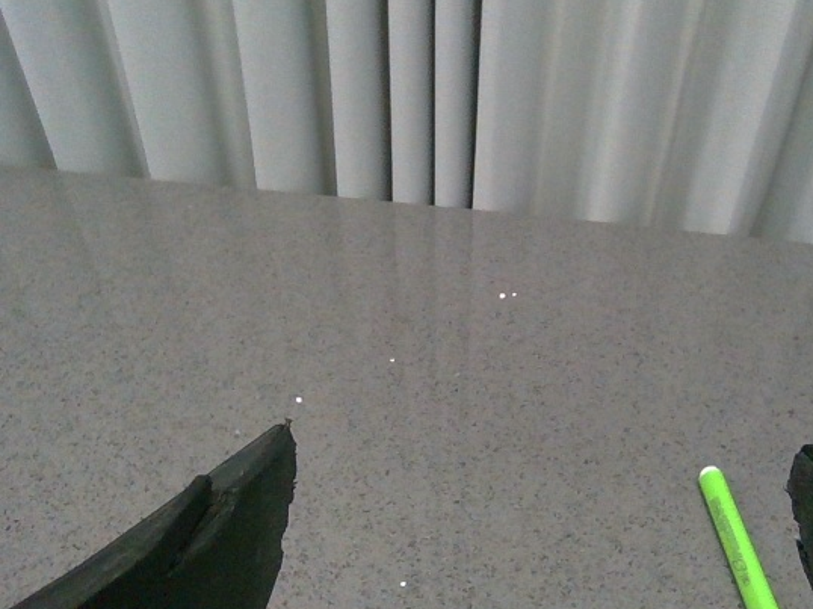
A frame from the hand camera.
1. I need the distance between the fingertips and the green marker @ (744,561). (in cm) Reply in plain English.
The distance separating the green marker @ (744,561) from the fingertips is 27.4 centimetres.
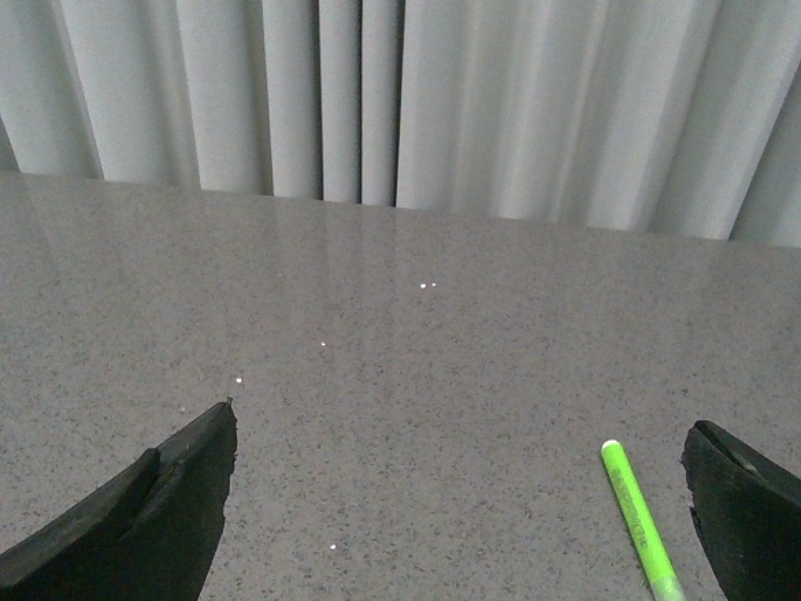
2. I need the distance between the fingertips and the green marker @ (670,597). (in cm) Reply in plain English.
The distance separating the green marker @ (670,597) from the fingertips is 26.2 centimetres.
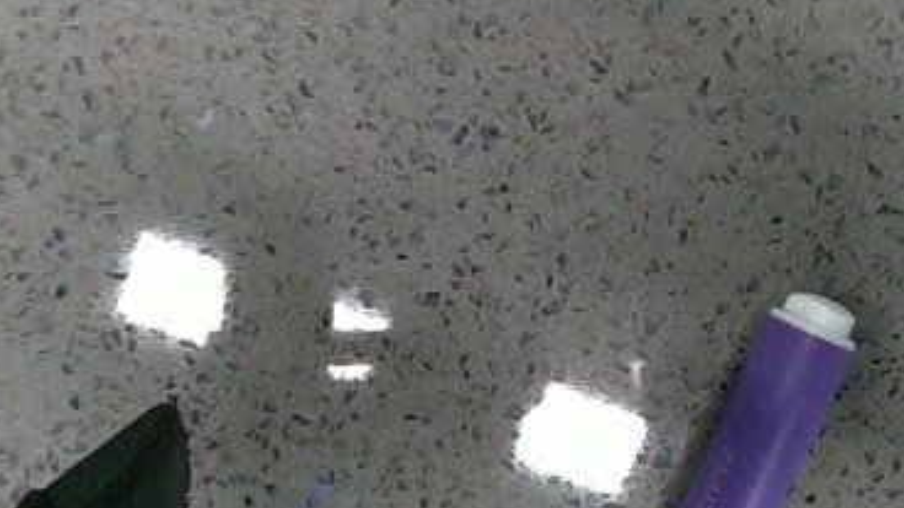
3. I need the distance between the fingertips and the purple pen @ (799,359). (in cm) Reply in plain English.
The distance separating the purple pen @ (799,359) from the fingertips is 6.9 centimetres.
